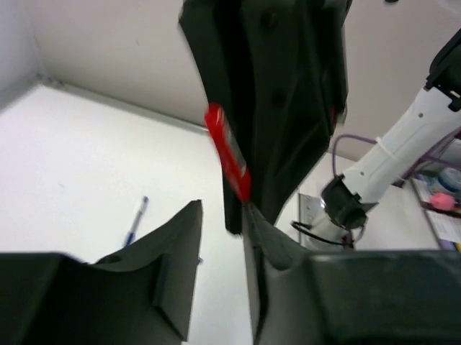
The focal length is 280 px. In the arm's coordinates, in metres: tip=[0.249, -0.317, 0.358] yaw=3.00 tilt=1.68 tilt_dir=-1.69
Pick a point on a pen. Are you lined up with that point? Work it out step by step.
Pen: pixel (130, 233)
Spot straight below the gripper: (220, 207)
Gap right in the picture ≈ -0.107 m
Gap up in the picture ≈ 0.192 m (measured parallel to the ground, though from here the point appears below the landing spot)
Picture right, in the arm's axes = (cos(yaw), sin(yaw)) = (cos(3.00), sin(3.00)) = (-0.990, 0.141)
Picture up, in the arm's axes = (-sin(yaw), cos(yaw)) = (-0.141, -0.990)
Move = gap right * picture right + gap up * picture up = -0.107 * (-0.990, 0.141) + 0.192 * (-0.141, -0.990) = (0.079, -0.205) m
Target = tip + move = (0.249, -0.317) + (0.079, -0.205) = (0.328, -0.522) m
Distance to move = sqrt(0.079^2 + (-0.205)^2) = 0.220 m
Lined up (within 0.02 m)? 0.220 >= 0.02, so no
